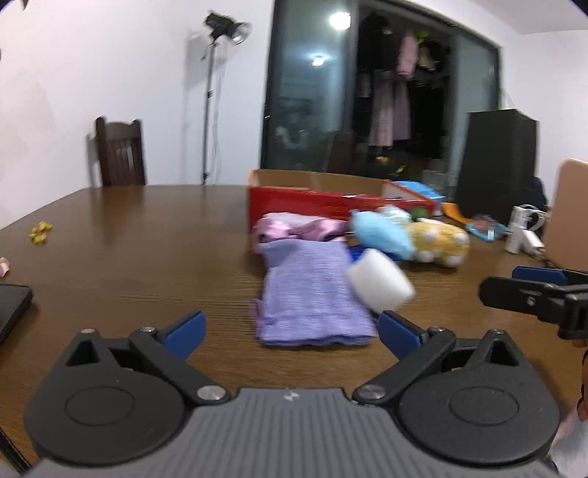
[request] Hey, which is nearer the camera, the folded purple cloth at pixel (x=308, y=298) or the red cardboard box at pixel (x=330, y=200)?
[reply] the folded purple cloth
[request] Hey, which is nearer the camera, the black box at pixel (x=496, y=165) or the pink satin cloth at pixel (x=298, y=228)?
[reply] the pink satin cloth
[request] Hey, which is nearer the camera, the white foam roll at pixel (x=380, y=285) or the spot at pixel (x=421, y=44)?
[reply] the white foam roll at pixel (x=380, y=285)
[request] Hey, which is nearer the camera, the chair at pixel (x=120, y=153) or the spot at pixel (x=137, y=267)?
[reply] the spot at pixel (x=137, y=267)
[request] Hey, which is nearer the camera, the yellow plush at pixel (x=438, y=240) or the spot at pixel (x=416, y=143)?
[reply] the yellow plush at pixel (x=438, y=240)
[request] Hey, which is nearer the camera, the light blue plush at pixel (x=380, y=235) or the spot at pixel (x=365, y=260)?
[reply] the spot at pixel (x=365, y=260)
